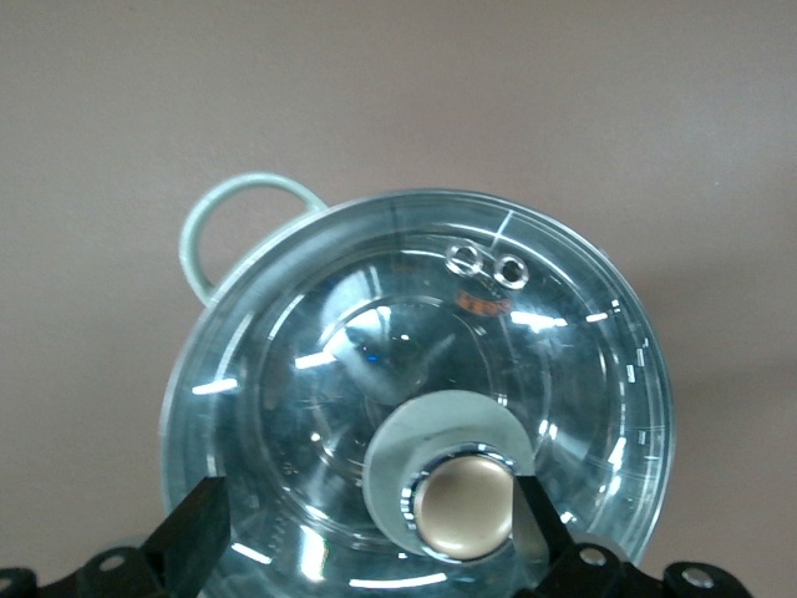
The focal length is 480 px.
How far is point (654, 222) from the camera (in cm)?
37.3
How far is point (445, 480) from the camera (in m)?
0.16
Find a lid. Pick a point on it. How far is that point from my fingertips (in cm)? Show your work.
Where the fingertips would meet: pixel (372, 487), depth: about 16.4 cm
Lid: pixel (405, 298), depth: about 21.8 cm
Forward = object depth - fingertip depth = 21.8 - 16.4 = 5.4 cm
Right of the fingertips: about 1.2 cm
Down from the fingertips: about -6.5 cm
Distance = sqrt(forward^2 + right^2 + down^2) = sqrt(5.4^2 + 1.2^2 + (-6.5)^2) = 8.5 cm
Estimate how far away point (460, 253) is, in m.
0.21
